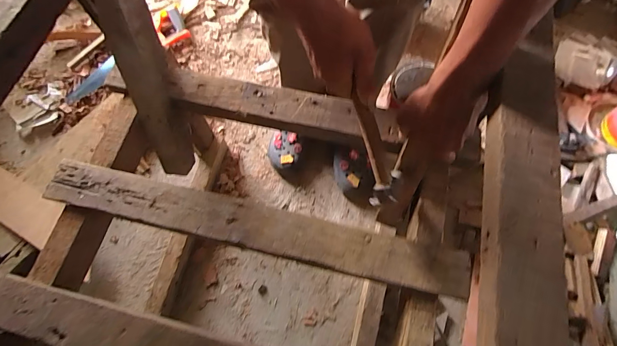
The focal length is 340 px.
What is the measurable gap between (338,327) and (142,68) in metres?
0.617

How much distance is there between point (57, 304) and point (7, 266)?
521 mm

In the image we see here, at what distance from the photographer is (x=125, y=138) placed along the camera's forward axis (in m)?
0.510

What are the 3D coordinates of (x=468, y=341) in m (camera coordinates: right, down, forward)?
(0.331, 0.349, 0.695)

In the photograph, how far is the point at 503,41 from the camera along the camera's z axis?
0.273 m

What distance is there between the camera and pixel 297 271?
77.3 centimetres

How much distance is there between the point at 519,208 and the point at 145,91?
1.582 feet

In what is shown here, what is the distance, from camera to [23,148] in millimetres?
925

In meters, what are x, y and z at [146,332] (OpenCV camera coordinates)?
(-0.190, 0.188, 0.394)

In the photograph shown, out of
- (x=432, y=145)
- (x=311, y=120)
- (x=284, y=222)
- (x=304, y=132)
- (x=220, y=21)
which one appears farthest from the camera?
(x=220, y=21)

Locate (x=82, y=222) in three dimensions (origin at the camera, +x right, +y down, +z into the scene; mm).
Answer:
(-307, 67, 456)

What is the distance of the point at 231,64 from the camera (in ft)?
3.348

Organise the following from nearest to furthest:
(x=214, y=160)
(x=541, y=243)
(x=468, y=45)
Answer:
(x=541, y=243) < (x=468, y=45) < (x=214, y=160)

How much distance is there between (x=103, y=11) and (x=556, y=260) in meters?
0.542

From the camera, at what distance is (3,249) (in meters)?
0.771

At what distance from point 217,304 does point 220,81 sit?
19.44 inches

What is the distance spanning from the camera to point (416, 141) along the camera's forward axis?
41.8 cm

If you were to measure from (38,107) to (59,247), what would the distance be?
0.746m

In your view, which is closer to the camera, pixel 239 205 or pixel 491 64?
pixel 491 64

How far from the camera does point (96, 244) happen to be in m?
0.488

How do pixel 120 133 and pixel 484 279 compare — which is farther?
pixel 120 133

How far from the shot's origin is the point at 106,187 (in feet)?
1.531

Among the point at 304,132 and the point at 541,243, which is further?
the point at 304,132
